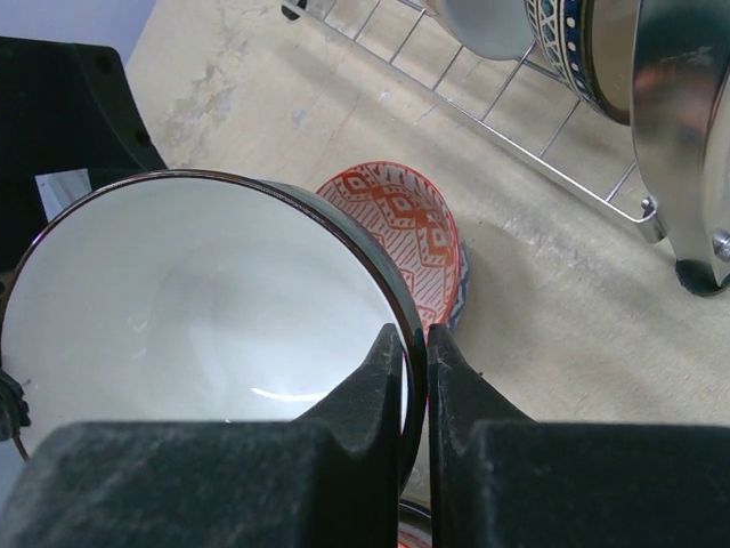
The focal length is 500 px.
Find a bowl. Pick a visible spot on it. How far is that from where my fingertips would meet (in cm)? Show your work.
Where the fingertips would meet: at (415, 333), depth ≈ 15.0 cm
Bowl: at (204, 297), depth ≈ 14.9 cm
Ahead = object depth − fingertip depth = 14.9 − 15.0 = -0.1 cm
Right of the fingertips ≈ -6.4 cm
Down from the fingertips ≈ -1.1 cm
Total distance = √(ahead² + right² + down²) = √((-0.1)² + (-6.4)² + (-1.1)²) = 6.5 cm
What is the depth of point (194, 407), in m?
0.159
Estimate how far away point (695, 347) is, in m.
0.214
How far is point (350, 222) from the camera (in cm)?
13.1
